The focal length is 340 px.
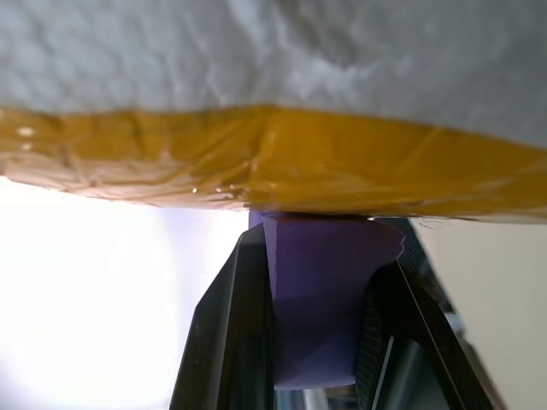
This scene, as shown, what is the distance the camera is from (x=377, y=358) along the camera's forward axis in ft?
0.209

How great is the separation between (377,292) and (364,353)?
1.4 centimetres

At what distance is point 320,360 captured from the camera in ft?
0.240

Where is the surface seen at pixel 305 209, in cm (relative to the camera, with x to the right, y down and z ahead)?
(0.6, 0.1, 6.1)

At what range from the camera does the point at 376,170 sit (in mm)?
53

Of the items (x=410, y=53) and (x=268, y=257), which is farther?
(x=268, y=257)

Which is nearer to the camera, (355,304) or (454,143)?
(454,143)

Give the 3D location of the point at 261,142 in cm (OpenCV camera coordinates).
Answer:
(-0.2, -0.9, 5.0)

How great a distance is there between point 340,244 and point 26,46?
0.055 m

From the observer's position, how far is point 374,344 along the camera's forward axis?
2.56 inches

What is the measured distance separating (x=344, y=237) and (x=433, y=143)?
0.076ft

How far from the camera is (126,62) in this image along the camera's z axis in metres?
0.040

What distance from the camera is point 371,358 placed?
0.217 ft

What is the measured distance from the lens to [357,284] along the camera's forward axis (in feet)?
0.223

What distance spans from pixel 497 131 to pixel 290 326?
0.050 metres

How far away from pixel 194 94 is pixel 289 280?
0.038m

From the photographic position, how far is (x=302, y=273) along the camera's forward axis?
0.213 ft

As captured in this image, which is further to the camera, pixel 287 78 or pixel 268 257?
pixel 268 257

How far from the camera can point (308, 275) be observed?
0.065 m

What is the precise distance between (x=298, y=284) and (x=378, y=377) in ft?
0.076

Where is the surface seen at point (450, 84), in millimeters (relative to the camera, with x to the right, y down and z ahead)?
(22, -15, 42)
